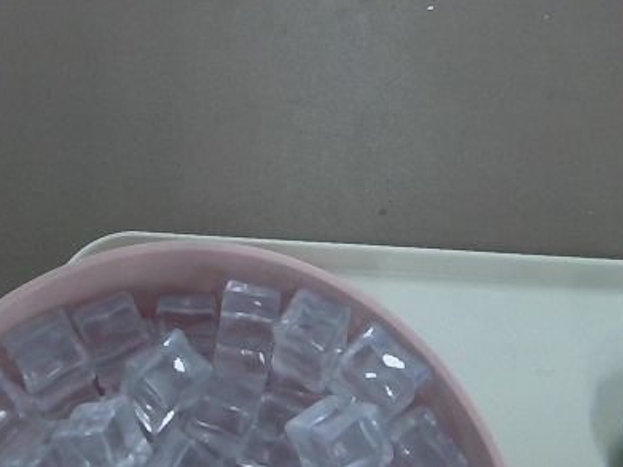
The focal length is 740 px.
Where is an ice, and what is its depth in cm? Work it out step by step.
Location: (380, 372)
Edge pixels: (346, 349), (408, 402)
Size in pixels = √((408 - 346)² + (402 - 349)²) = 82 px
Real size ≈ 2.5 cm
Distance = focal length · real size / size in pixels = 740 · 2.5 / 82 = 22.6 cm
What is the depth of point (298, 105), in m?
0.38
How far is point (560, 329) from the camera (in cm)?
33.1
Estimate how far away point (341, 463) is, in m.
0.23
